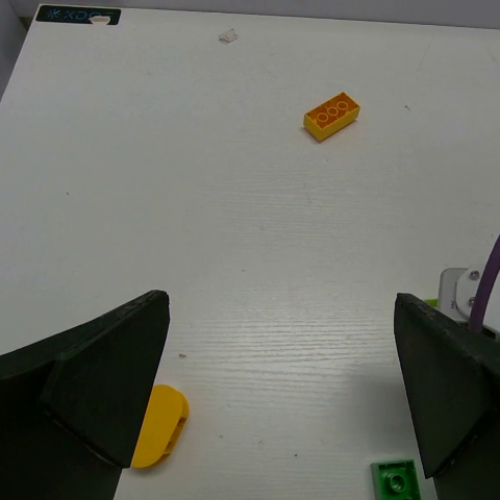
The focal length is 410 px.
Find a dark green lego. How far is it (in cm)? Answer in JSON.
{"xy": [396, 479], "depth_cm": 33.4}
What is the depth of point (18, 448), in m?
0.070
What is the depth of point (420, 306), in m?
0.126
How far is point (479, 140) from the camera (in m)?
0.516
